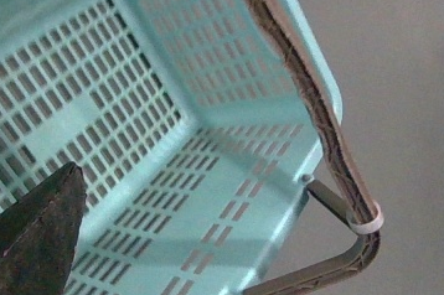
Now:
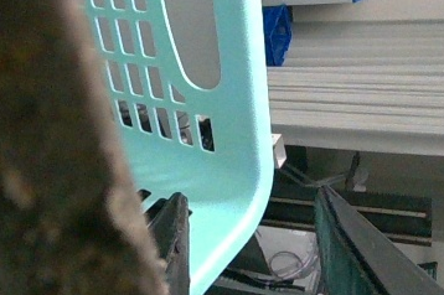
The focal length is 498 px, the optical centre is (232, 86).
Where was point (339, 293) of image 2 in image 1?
on the gripper
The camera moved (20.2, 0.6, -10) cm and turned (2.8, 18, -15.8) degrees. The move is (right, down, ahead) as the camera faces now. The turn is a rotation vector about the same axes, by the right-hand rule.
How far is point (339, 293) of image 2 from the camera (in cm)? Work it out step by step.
Same point in image 1: it moves with the camera, so can't triangulate
Depth by eye ≈ 8.5 cm
